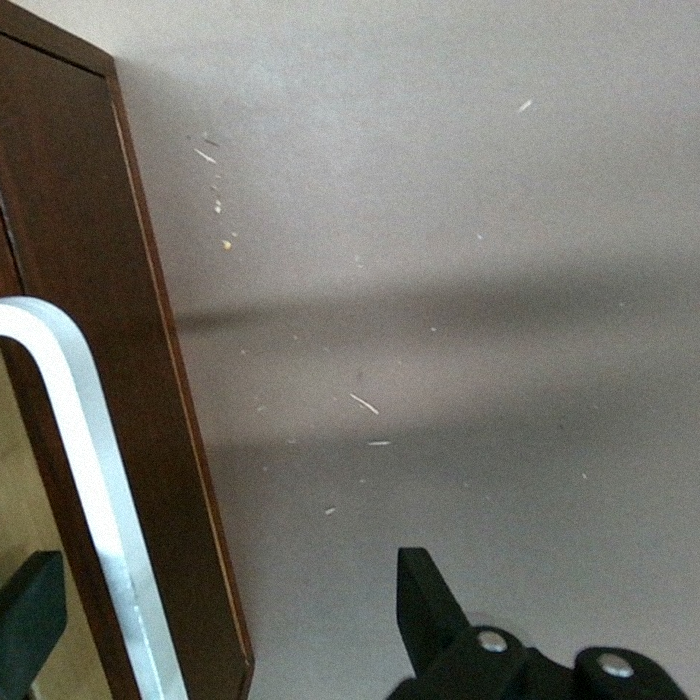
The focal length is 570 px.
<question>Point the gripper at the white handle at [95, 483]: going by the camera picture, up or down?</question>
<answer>In the wrist camera image, pointing straight at the white handle at [95, 483] requires the gripper to move up.</answer>
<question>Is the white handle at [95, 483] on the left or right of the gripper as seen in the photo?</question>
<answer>The lateral correction needed for the white handle at [95, 483] is to the left.</answer>
